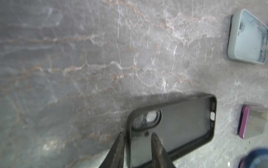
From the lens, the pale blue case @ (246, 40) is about 0.187 m away.
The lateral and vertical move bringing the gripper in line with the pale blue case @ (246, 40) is 0.222 m right and 0.075 m up.
